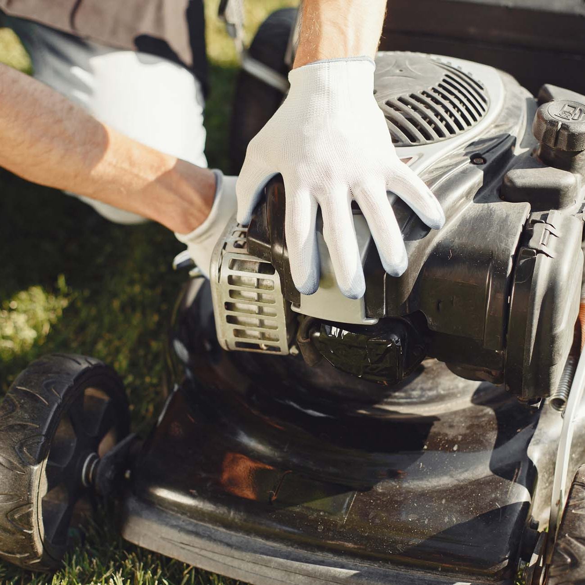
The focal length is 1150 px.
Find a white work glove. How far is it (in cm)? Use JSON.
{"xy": [334, 173], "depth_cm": 93.1}
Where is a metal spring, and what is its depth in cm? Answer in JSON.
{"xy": [564, 385], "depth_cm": 98.2}
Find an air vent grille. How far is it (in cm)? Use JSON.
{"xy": [249, 300], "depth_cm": 99.4}
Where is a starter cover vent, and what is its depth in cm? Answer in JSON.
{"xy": [426, 98], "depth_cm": 103.8}
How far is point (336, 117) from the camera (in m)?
0.958
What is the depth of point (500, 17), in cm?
129.2
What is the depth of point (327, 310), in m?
0.937
